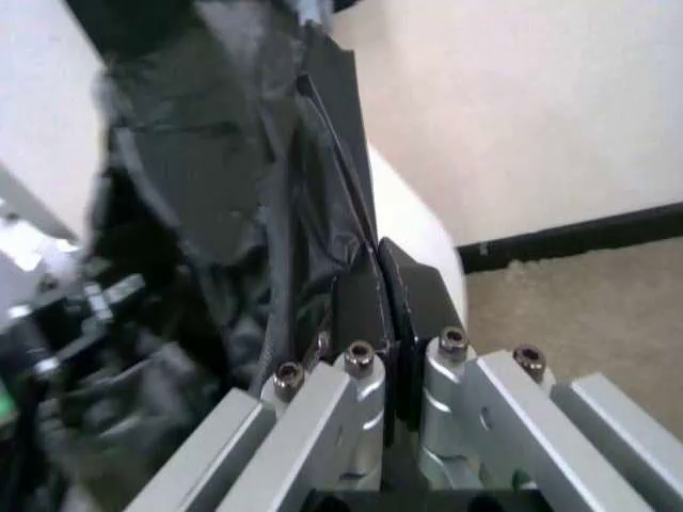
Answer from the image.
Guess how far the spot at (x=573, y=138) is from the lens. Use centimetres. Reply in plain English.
The spot at (x=573, y=138) is at a depth of 43.6 centimetres.
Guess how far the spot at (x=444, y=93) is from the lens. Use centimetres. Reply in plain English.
The spot at (x=444, y=93) is at a depth of 43.0 centimetres.
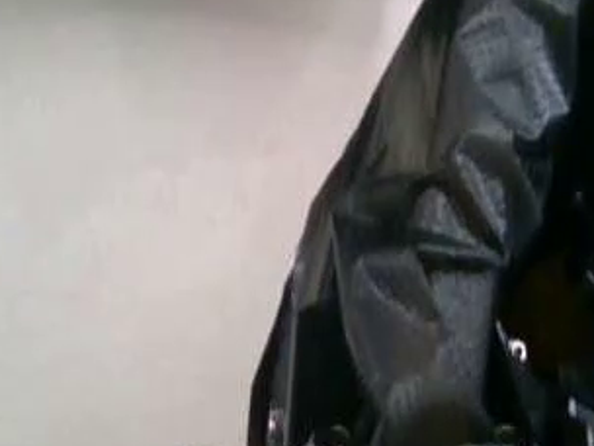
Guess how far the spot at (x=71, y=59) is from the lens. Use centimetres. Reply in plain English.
The spot at (x=71, y=59) is at a depth of 36.4 centimetres.
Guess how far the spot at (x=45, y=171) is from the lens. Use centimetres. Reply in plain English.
The spot at (x=45, y=171) is at a depth of 38.9 centimetres.
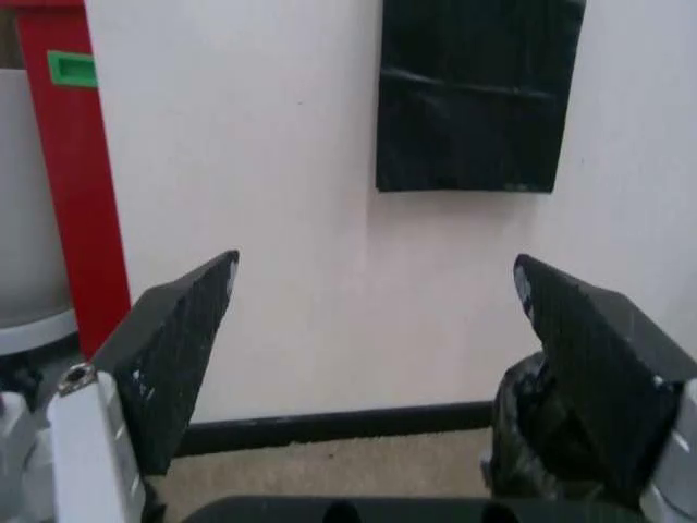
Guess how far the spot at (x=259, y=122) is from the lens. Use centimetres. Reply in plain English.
The spot at (x=259, y=122) is at a depth of 51.3 centimetres.
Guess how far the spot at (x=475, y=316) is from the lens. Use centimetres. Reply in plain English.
The spot at (x=475, y=316) is at a depth of 69.2 centimetres.
